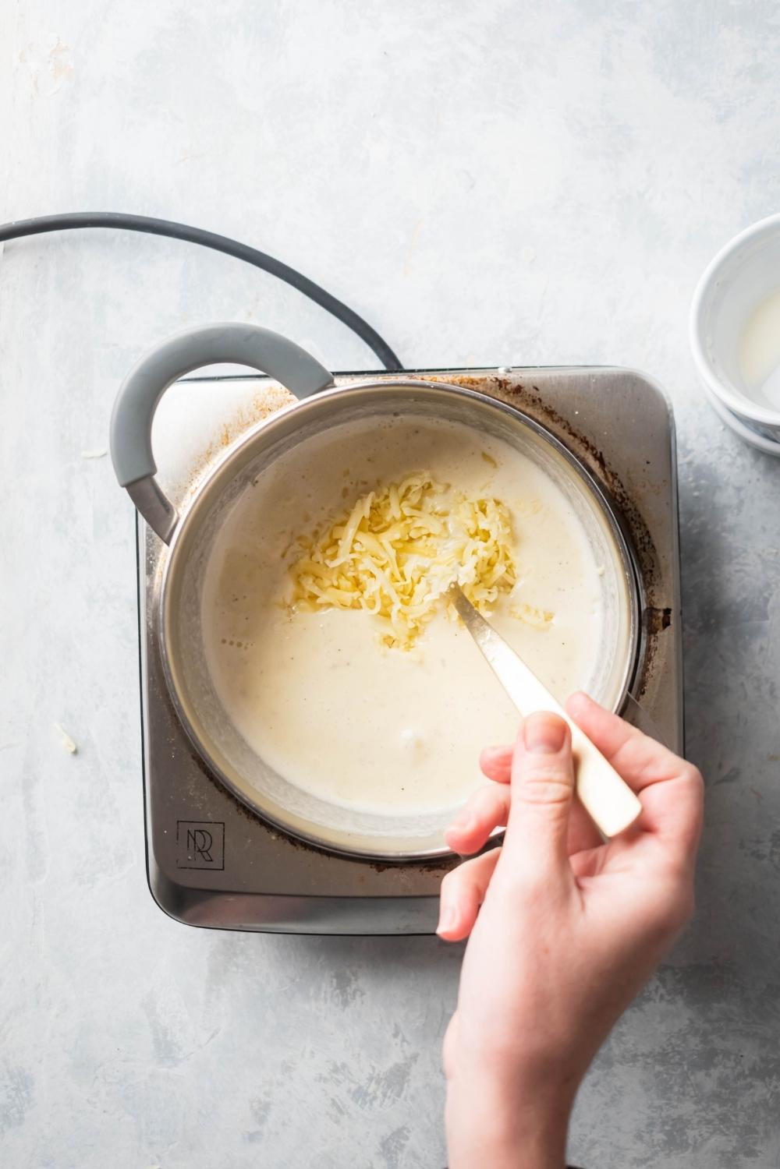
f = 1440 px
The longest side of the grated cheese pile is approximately 100 millimeters.
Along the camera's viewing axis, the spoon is 560 millimeters out.
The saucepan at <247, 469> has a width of 185 millimeters.
